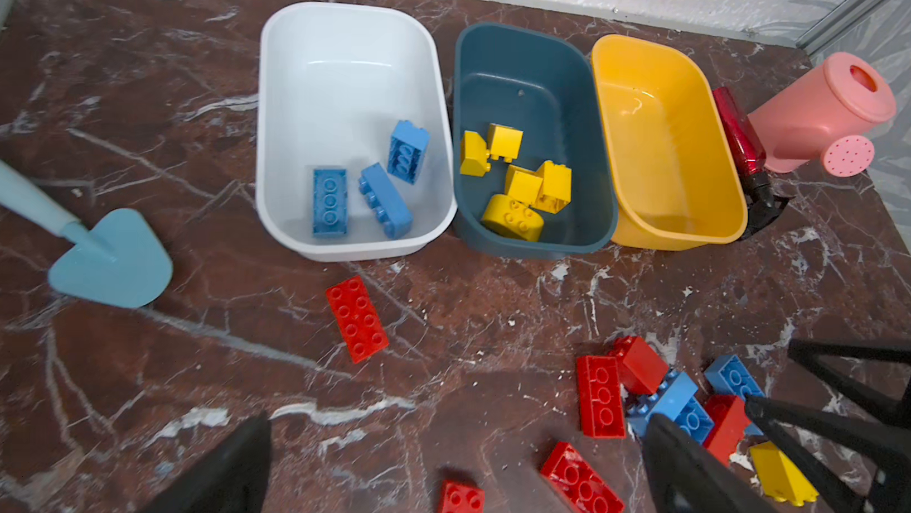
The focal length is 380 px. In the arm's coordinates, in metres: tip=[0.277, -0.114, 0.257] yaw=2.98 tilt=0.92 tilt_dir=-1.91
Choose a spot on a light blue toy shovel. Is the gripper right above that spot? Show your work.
Light blue toy shovel: pixel (103, 262)
Spot straight below the gripper: (386, 419)
Error right in the picture ≈ -0.236 m
Error up in the picture ≈ 0.110 m
Picture right, in the arm's axes = (cos(yaw), sin(yaw)) = (cos(2.98), sin(2.98)) = (-0.987, 0.161)
Picture up, in the arm's axes = (-sin(yaw), cos(yaw)) = (-0.161, -0.987)
Move = error right × picture right + error up × picture up = -0.236 × (-0.987, 0.161) + 0.110 × (-0.161, -0.987) = (0.215, -0.147) m
New position = tip + move = (0.277, -0.114) + (0.215, -0.147) = (0.492, -0.261) m
Distance to move = √(0.215² + (-0.147)²) = 0.260 m
Lined up (within 0.02 m)? 0.260 ≥ 0.02, so no
